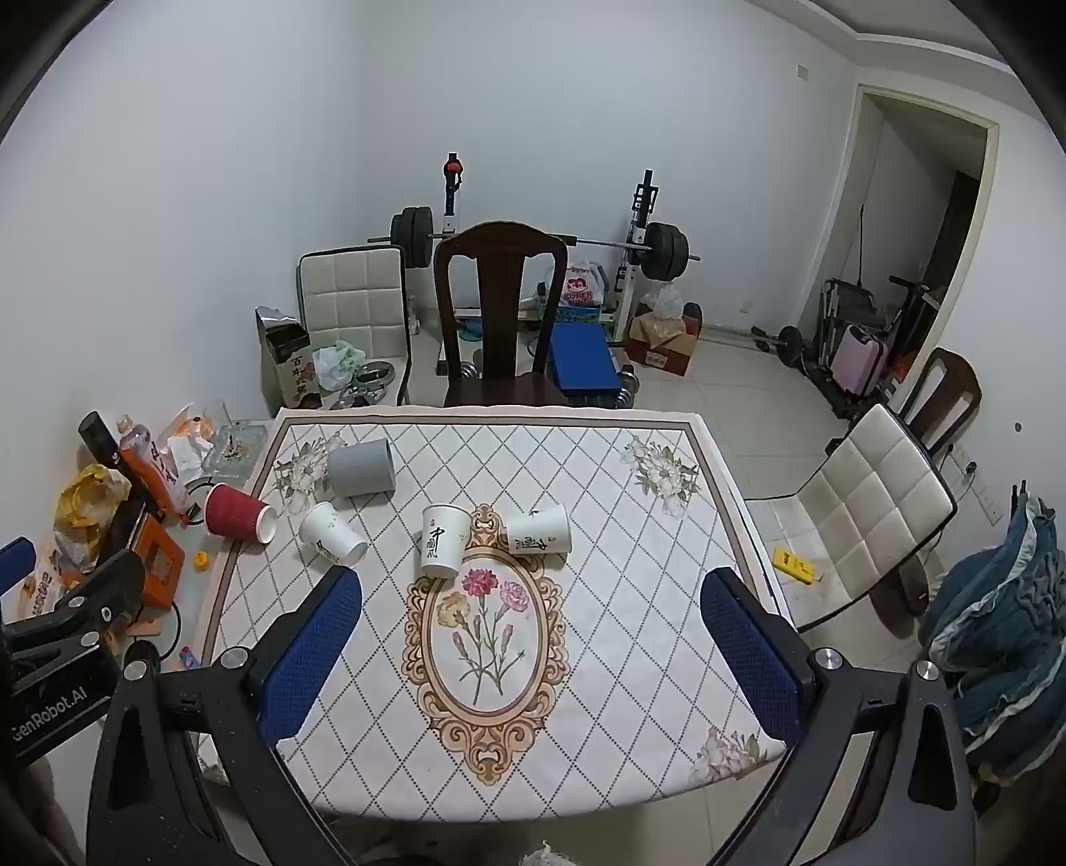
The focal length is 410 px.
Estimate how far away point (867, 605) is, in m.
0.954
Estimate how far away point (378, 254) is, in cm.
125.7
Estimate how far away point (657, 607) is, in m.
0.552
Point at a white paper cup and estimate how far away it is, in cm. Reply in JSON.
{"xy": [446, 524], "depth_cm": 55.6}
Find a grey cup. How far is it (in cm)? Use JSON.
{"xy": [357, 470], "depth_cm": 60.2}
